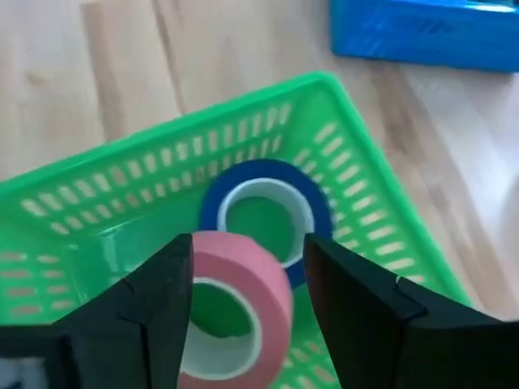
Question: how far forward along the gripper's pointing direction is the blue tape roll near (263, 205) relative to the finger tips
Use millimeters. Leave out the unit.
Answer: 72

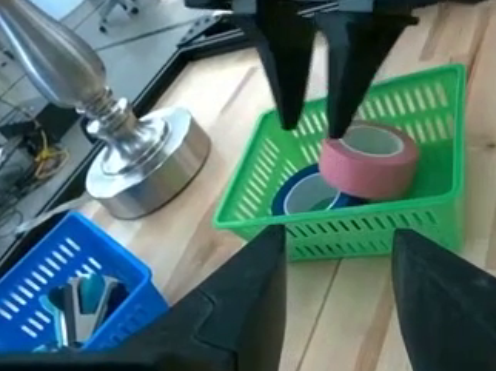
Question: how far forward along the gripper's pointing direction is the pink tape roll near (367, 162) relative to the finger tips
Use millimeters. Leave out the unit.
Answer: 171

